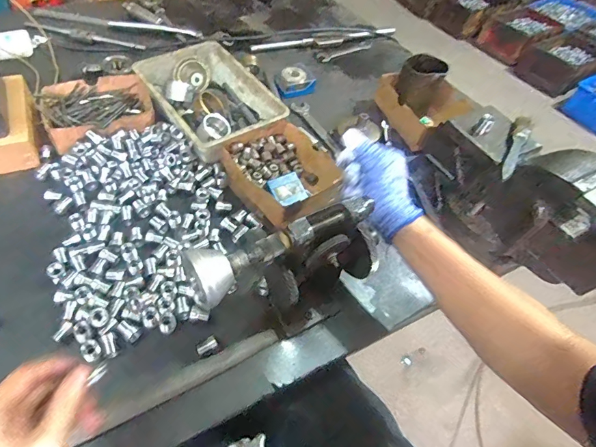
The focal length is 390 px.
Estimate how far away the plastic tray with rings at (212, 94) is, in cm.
68.2
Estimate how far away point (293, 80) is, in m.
0.765
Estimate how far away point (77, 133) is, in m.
0.640
